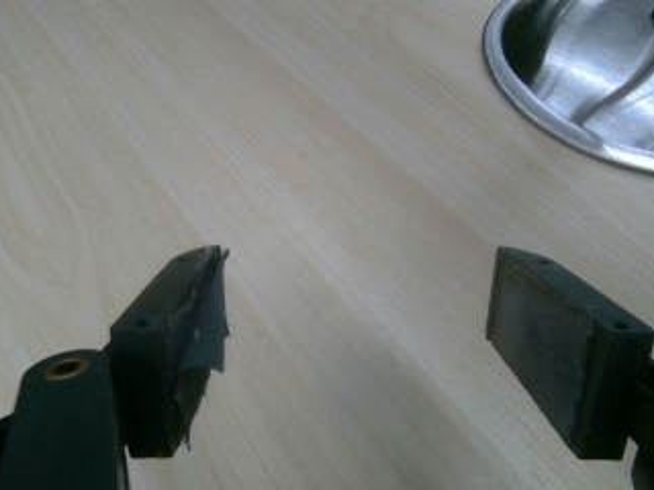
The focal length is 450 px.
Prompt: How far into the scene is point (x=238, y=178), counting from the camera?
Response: 17.7 centimeters

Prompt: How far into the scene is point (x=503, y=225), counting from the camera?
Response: 16.3 centimeters

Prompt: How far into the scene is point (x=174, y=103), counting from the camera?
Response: 20.1 centimeters

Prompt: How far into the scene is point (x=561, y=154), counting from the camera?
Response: 18.0 centimeters

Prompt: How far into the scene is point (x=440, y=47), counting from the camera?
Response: 21.6 centimeters

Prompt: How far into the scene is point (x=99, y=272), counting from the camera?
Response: 15.7 centimeters

